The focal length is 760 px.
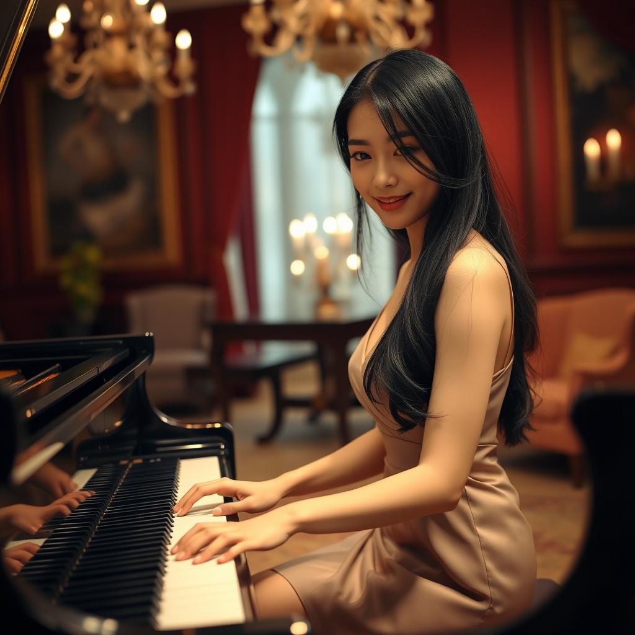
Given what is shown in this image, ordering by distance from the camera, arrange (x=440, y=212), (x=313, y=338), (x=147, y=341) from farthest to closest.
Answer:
(x=313, y=338) → (x=147, y=341) → (x=440, y=212)

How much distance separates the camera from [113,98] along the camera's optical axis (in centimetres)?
513

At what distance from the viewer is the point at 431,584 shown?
1391mm

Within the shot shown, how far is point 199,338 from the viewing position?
291 inches

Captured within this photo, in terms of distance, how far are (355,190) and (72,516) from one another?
94cm

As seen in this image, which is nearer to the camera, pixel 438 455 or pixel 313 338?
pixel 438 455

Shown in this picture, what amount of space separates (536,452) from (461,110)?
4.13 meters

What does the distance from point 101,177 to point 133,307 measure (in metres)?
1.55

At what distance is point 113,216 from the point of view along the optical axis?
8.05 meters

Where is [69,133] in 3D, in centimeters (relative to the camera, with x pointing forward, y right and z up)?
(805, -263, 196)

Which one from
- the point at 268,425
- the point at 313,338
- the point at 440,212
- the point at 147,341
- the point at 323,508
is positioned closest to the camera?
the point at 323,508

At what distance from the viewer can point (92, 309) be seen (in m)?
7.59

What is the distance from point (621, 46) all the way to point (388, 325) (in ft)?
20.5

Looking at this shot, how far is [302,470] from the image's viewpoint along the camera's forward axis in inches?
63.4

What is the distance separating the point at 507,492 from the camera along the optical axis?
1.49m

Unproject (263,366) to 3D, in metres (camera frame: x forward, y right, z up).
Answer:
(5.80, -0.42, -0.38)

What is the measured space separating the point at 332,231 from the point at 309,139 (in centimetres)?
265

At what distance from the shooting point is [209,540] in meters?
1.18

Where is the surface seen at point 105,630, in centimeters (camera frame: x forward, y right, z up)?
(82, -23, -34)

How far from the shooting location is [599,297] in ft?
16.8

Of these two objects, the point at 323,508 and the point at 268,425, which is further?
the point at 268,425

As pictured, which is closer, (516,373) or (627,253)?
(516,373)

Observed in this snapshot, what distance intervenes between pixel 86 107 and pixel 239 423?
381 cm
